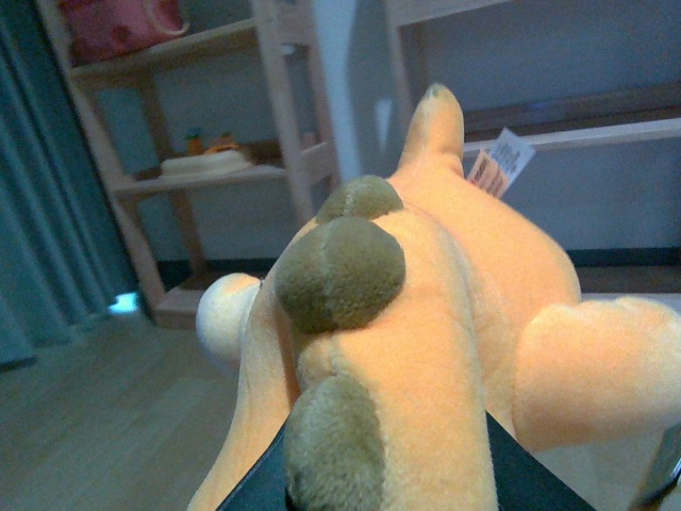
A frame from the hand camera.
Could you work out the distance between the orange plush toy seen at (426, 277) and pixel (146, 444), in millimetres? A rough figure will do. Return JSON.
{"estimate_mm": 1070}
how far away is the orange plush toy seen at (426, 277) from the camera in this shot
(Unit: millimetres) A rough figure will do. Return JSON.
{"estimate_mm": 82}
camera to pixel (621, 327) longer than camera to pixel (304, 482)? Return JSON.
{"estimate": true}
